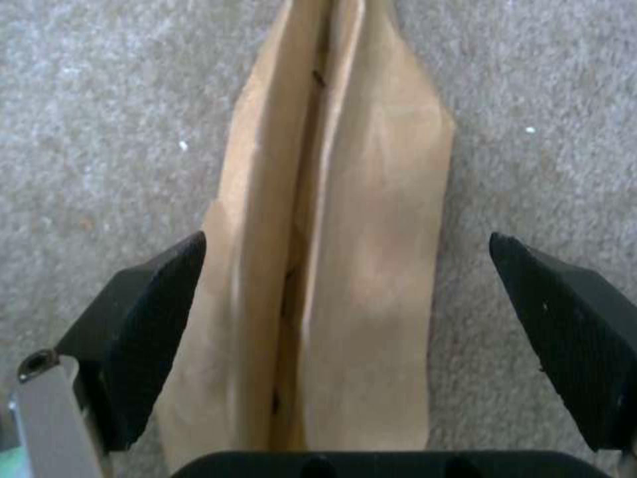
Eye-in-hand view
From the camera's viewpoint, is point (134,52) closer in than point (614,246)? Answer yes or no.
Answer:
No
Is the distance from the camera to point (55,217) greater than the distance to point (539,405)? Answer yes or no.
Answer:
Yes
Can you tell how far point (54,267) is from the camera? Roughly is fine. Use a full sentence.
Answer:
Point (54,267) is at a depth of 6 in.
Depth reading at point (150,219)? Roughly is fine. Use a full sentence.
Answer:
Point (150,219) lies at roughly 6 in from the camera.
Tell me the distance between the camera and point (81,128). Roughly is fine. Use a full sentence.
Answer:
From the lens, point (81,128) is about 6 in away.
